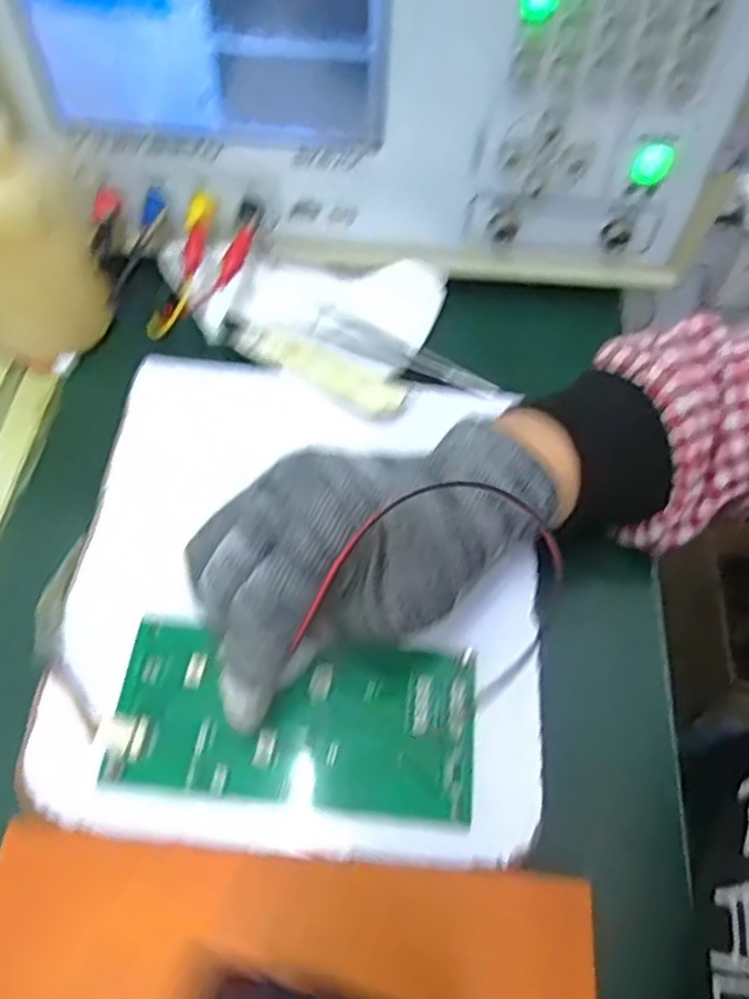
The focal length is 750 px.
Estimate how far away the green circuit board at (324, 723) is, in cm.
28.5
